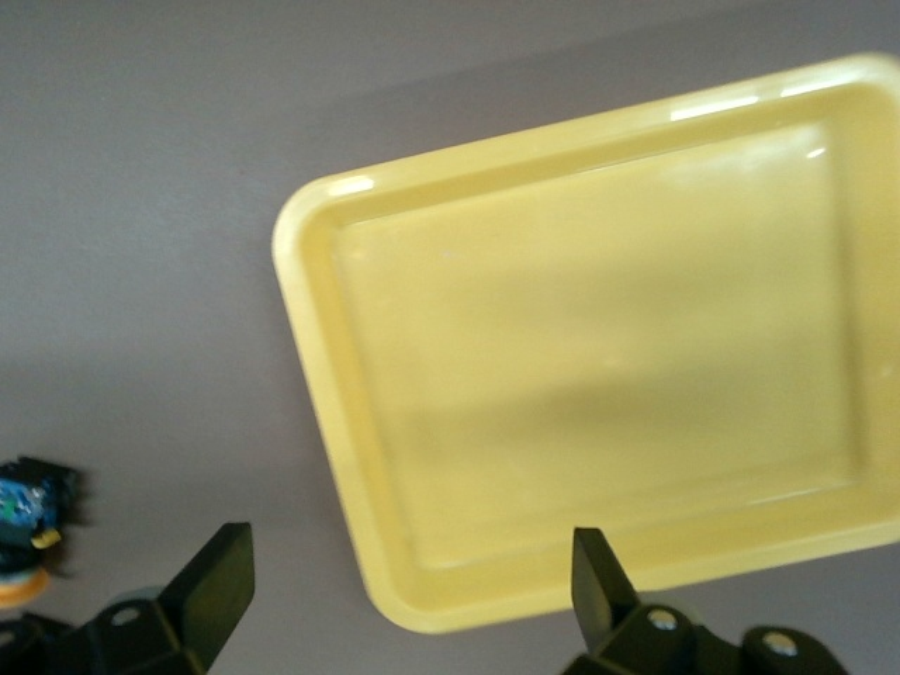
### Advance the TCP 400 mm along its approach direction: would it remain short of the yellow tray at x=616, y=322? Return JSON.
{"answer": false}

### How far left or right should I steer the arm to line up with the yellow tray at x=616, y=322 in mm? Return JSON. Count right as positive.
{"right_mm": 106}

